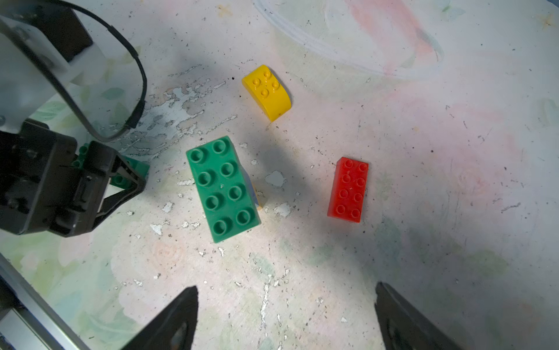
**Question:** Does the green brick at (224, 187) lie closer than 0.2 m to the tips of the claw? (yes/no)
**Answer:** yes

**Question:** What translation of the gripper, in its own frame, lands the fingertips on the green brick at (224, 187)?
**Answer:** 0.040 m left, 0.024 m up and 0.056 m forward

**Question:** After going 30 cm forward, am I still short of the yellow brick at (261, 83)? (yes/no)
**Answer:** no

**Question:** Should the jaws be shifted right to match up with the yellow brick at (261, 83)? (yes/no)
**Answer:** no

